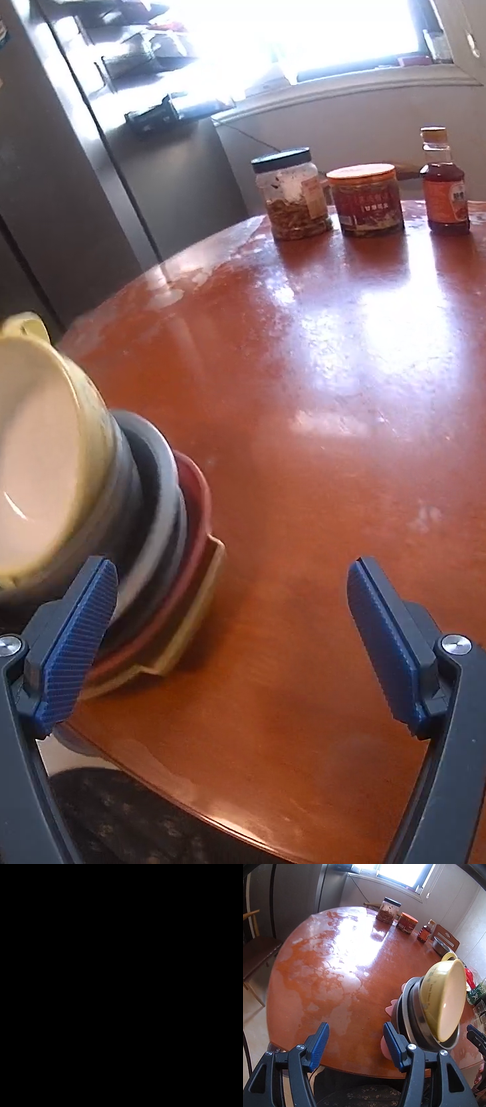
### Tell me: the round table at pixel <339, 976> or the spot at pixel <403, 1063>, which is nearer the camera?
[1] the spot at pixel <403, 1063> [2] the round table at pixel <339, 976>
1

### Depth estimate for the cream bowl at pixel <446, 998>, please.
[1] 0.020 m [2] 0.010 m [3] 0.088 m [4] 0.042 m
3

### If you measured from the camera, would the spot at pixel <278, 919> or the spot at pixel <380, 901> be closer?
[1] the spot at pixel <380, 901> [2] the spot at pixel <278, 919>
2

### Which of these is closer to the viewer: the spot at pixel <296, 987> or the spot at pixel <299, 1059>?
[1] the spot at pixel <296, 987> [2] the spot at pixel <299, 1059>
2

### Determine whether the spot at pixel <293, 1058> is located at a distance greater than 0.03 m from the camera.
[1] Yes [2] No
1

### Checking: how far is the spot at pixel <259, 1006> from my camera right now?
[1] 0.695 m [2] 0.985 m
1

